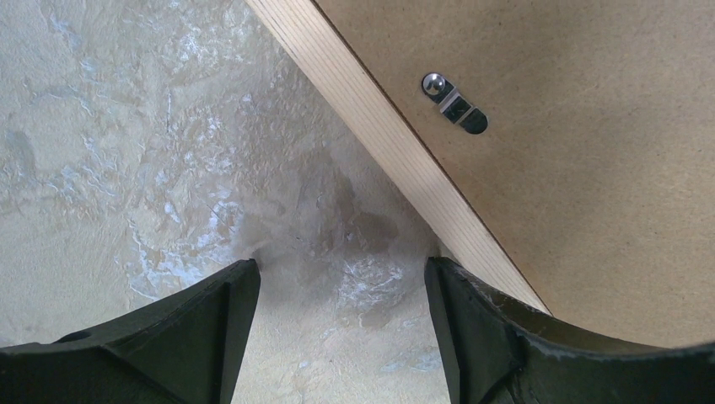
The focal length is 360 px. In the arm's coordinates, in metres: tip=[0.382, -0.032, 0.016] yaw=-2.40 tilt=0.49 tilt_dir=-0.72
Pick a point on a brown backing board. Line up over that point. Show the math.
Brown backing board: pixel (582, 177)
Spot straight below the gripper: (344, 262)
Error right in the picture ≈ 0.088 m
Error up in the picture ≈ 0.039 m
Picture right, in the arm's axes = (cos(yaw), sin(yaw)) = (cos(-2.40), sin(-2.40)) = (-0.737, -0.675)
Picture up, in the arm's axes = (-sin(yaw), cos(yaw)) = (0.675, -0.737)
Move = error right * picture right + error up * picture up = 0.088 * (-0.737, -0.675) + 0.039 * (0.675, -0.737) = (-0.039, -0.088) m
New position = tip + move = (0.382, -0.032) + (-0.039, -0.088) = (0.343, -0.120) m
Distance to move = sqrt((-0.039)^2 + (-0.088)^2) = 0.096 m
Lined up to begin with (within 0.02 m)? 0.096 >= 0.02, so no
